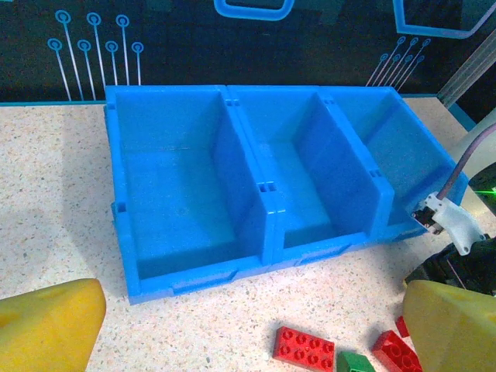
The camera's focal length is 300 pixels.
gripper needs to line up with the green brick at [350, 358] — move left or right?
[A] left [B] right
B
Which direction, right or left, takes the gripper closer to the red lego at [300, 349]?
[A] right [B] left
A
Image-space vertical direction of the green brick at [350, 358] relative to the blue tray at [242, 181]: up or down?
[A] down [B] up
A
